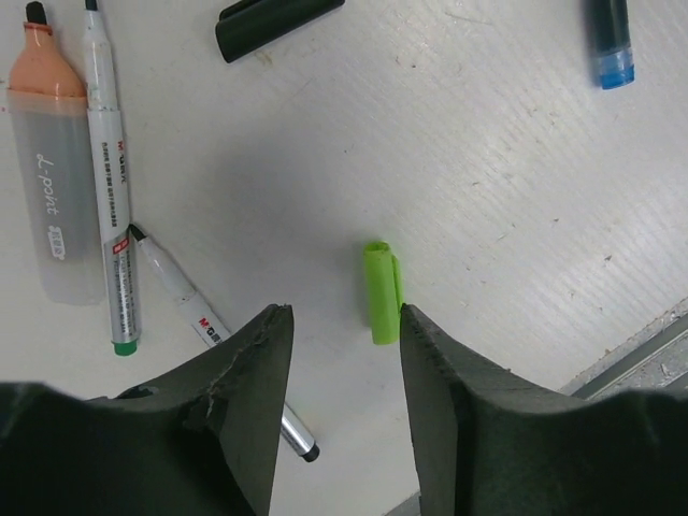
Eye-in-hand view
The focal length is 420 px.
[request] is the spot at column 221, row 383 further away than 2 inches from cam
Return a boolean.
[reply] True
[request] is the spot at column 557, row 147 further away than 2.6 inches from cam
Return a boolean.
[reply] True
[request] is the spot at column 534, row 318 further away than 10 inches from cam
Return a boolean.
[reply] False
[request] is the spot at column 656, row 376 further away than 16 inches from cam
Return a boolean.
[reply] False
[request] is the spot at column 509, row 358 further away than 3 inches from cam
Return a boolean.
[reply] True
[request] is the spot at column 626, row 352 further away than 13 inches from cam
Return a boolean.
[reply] False
